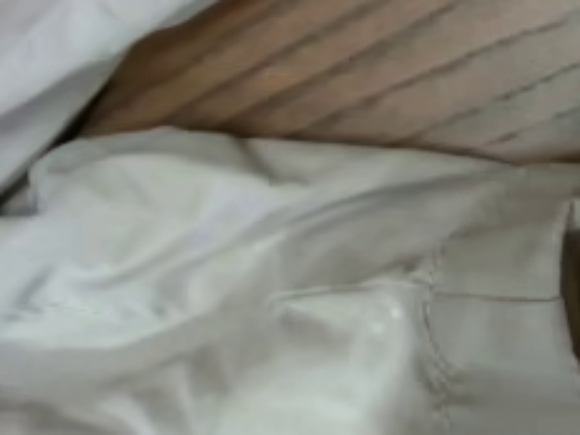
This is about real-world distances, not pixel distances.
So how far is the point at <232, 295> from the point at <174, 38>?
About 6.3 cm.
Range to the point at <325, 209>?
The depth is 19.0 cm.
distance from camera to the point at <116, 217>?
Estimated at 21.3 cm.
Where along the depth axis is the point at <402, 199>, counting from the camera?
18.1 cm, roughly.
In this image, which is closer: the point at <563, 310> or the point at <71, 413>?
The nearer one is the point at <563, 310>.
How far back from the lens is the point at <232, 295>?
The point at <232, 295> sits about 21.0 cm away.
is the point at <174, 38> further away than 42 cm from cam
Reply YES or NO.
NO
